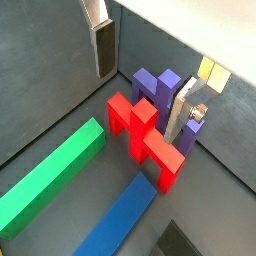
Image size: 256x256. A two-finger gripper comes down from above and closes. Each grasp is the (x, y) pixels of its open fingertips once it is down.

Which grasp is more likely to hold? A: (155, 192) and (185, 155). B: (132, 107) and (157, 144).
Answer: B

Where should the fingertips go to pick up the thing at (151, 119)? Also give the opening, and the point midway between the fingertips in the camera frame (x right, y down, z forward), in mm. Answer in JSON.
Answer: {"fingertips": [[128, 146], [162, 116]], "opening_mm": 78, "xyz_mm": [36, 2, 262]}

